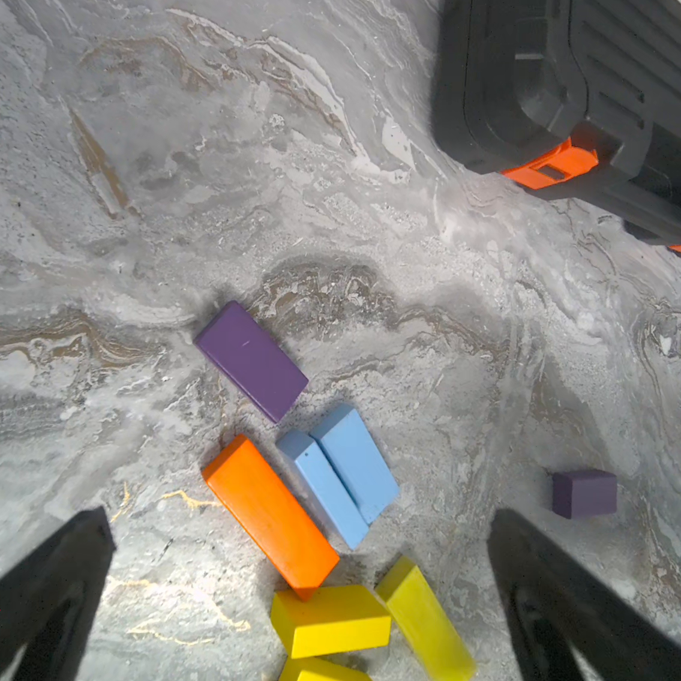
[request] The long yellow block at x=405, y=592 is the target. How far do I shift sideways and vertically to align?
[reply] right: 6.6 centimeters and down: 16.9 centimeters
[request] Which direction and how far sideways to align the fingertips with the purple block at x=233, y=342?
[reply] left: 3.4 centimeters
[request] From where this photo was taken, how far away is the orange block at x=249, y=489?
[reply] roughly 20.7 centimeters
